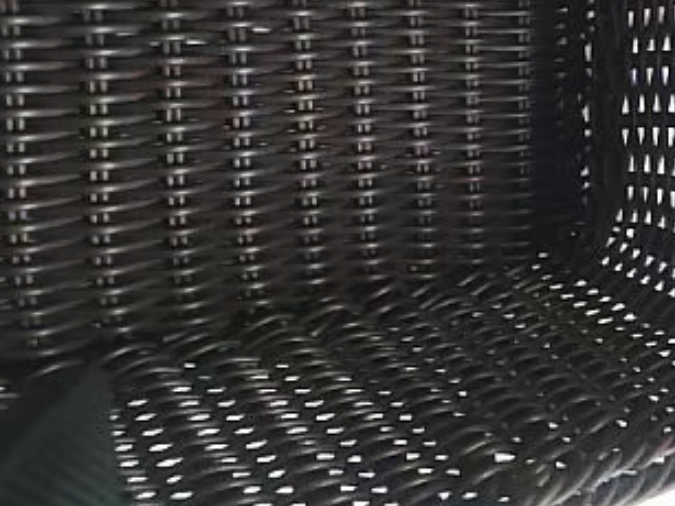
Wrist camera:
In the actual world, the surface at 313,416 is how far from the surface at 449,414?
The actual distance between the surface at 313,416 and the surface at 449,414 is close to 3.7 cm.
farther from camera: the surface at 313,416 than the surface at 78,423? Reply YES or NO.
YES
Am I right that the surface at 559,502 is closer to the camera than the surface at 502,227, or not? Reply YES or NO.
YES
